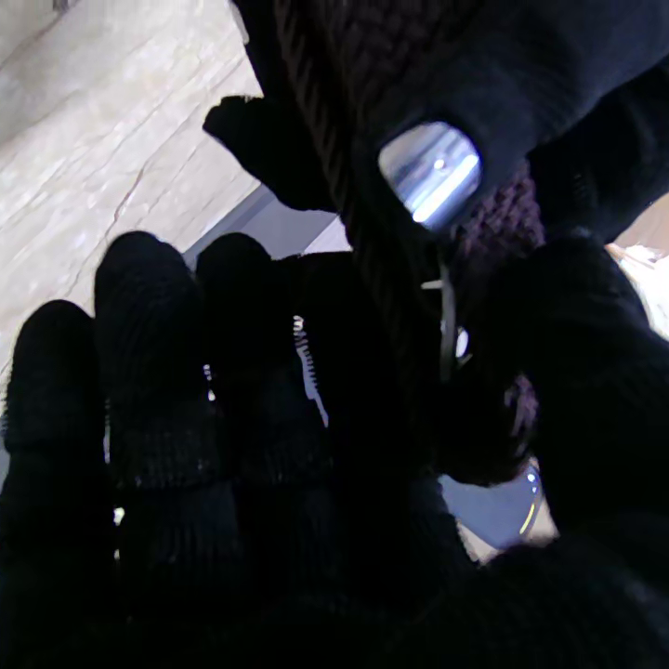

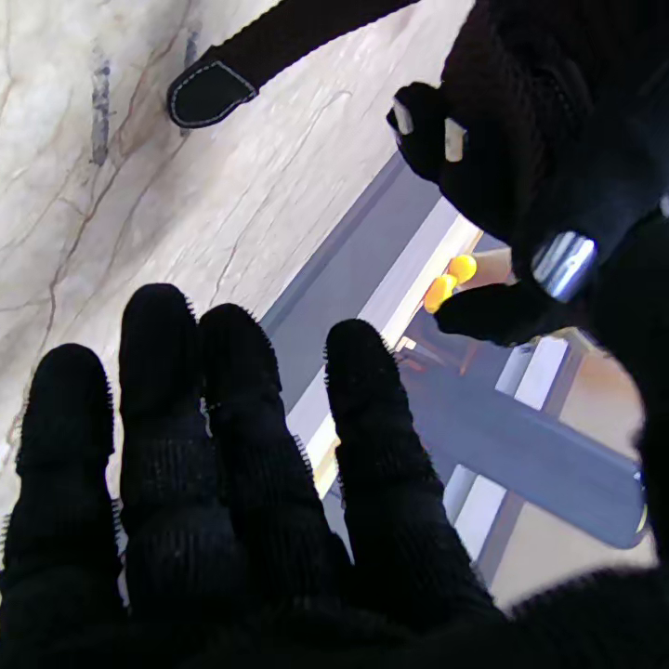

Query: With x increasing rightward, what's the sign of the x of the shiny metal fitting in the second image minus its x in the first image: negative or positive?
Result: positive
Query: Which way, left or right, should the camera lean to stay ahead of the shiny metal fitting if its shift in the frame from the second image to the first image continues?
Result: left
